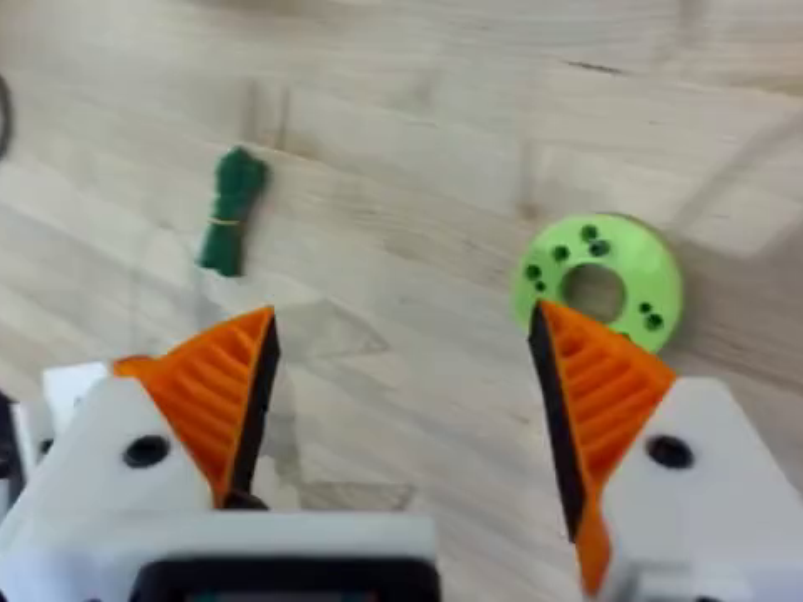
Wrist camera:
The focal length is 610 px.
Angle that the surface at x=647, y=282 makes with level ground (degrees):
2°
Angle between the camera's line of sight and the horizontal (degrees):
59°
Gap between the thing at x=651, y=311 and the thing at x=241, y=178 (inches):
8.3 inches
